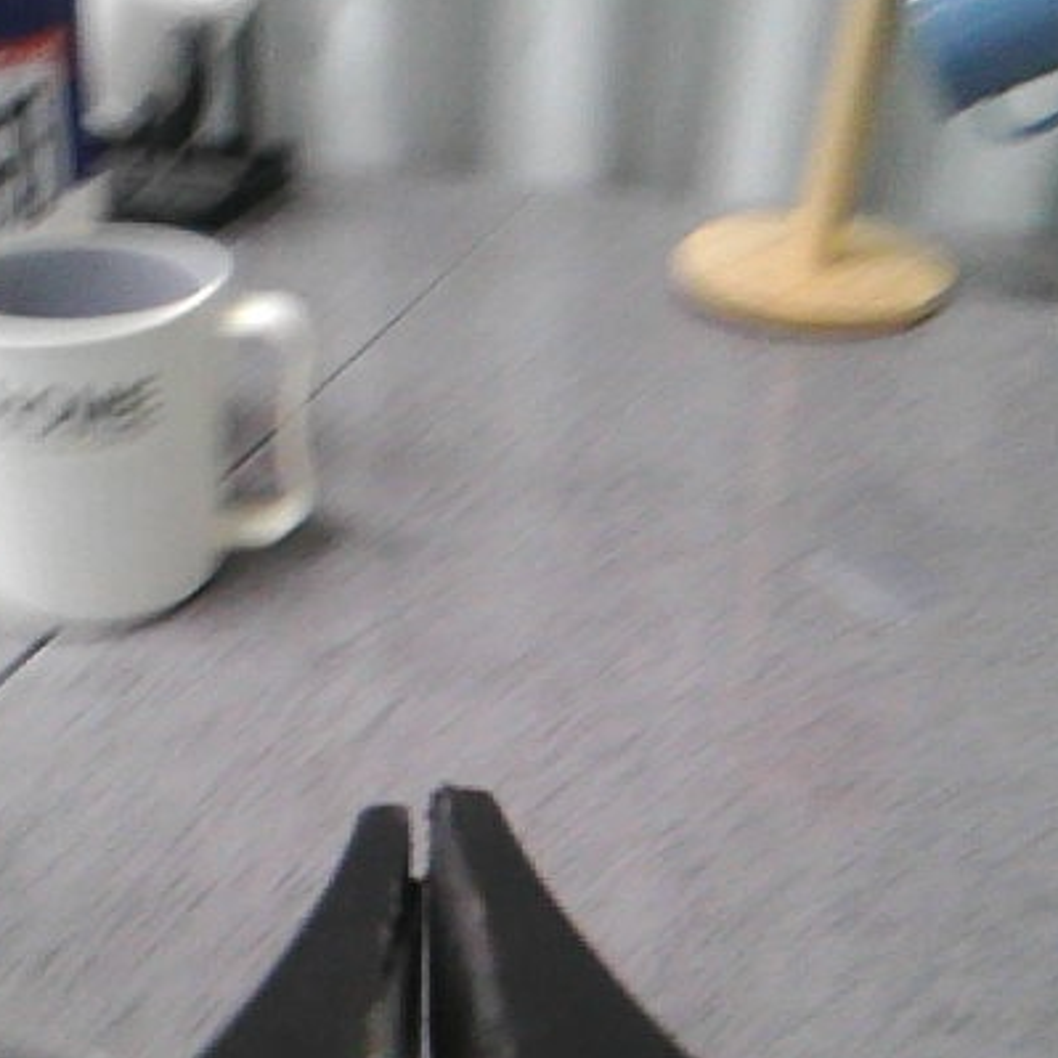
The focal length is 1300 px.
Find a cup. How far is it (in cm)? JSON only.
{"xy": [86, 348], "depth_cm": 34.7}
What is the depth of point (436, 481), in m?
0.481
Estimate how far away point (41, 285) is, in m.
0.406
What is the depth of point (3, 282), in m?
0.398
